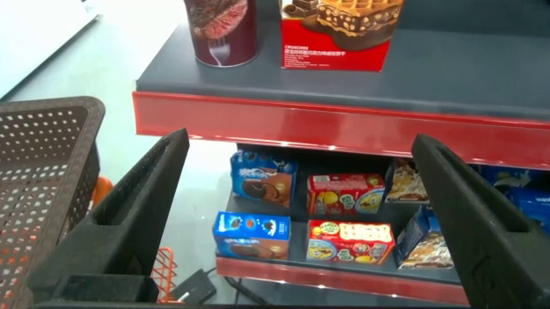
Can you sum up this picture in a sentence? A gripper's two dark fingers are in front of a store-style shelf holding small blue, red and brown snack boxes, with a brown basket off to the left.
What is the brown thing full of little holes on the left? It's a plastic basket.
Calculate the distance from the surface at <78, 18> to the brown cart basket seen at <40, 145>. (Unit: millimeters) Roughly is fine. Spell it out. Two thousand five hundred eight millimetres
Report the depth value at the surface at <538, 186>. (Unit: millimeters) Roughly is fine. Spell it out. Five hundred forty-five millimetres
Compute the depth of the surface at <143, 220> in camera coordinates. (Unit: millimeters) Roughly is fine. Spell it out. Eighty-seven millimetres
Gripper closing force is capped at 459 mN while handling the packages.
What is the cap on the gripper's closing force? 459 mN
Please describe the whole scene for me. Two dark gripper fingers reach in from the bottom of the view toward a dark shelf unit with red front edges. The upper shelf holds a dark cylindrical container and a red box with a waffle picture, while the lower shelf has rows of small colourful packages. A brown perforated plastic basket stands on the left above a pale floor.
